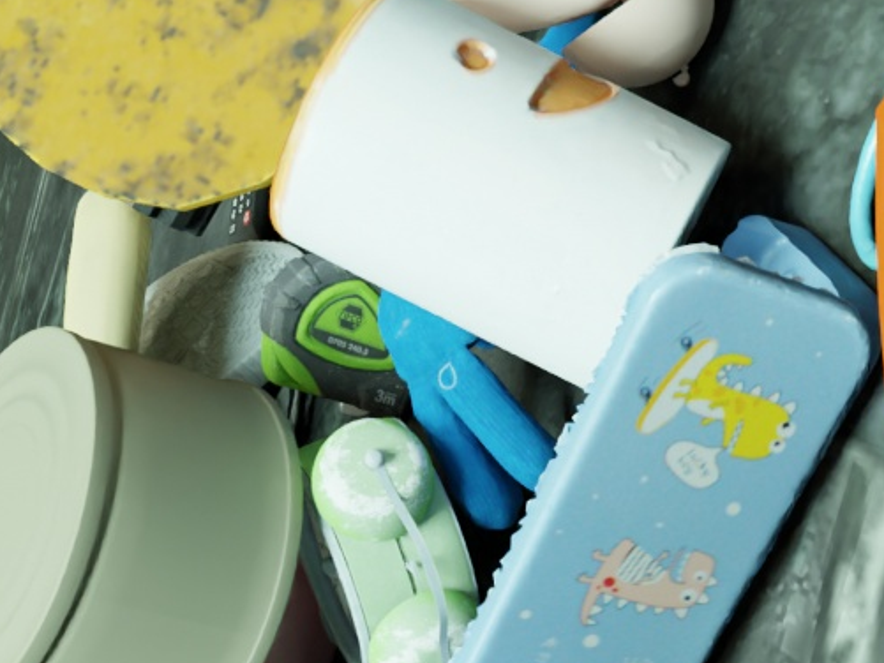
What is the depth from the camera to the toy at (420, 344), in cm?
54.8
